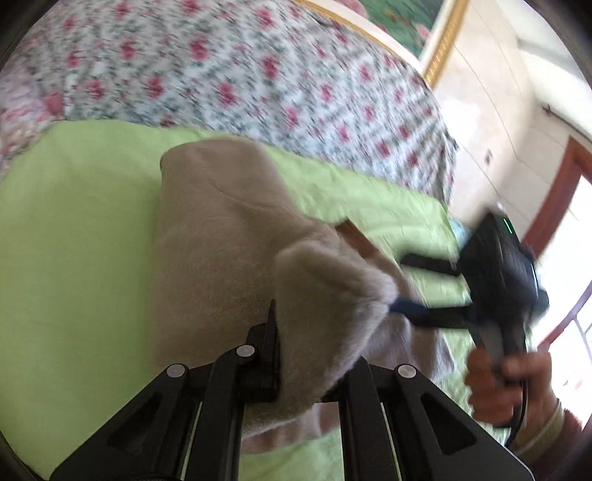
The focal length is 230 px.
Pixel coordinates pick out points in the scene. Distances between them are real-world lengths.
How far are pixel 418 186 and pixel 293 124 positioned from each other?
0.502m

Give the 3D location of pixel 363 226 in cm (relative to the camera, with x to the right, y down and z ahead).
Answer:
(13.7, -4.4, 42.4)

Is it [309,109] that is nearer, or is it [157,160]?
[157,160]

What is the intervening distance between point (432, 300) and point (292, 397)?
37.6 centimetres

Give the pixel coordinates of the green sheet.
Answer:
(74, 221)

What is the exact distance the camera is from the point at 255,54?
0.304 meters

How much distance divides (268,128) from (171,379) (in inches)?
18.24

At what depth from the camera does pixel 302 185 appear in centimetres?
42.8

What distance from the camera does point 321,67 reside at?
36.7cm

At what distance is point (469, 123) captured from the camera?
819 mm

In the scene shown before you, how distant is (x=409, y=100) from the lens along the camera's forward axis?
52.0 centimetres

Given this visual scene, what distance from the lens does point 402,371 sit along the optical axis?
0.068 metres

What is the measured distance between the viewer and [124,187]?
0.804ft

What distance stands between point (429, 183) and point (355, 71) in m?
0.489

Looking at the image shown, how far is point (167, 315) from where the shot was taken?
145mm

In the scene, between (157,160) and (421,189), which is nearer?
(157,160)

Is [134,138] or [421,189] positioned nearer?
[134,138]

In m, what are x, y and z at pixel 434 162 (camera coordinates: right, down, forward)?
(0.510, -0.311, 0.661)
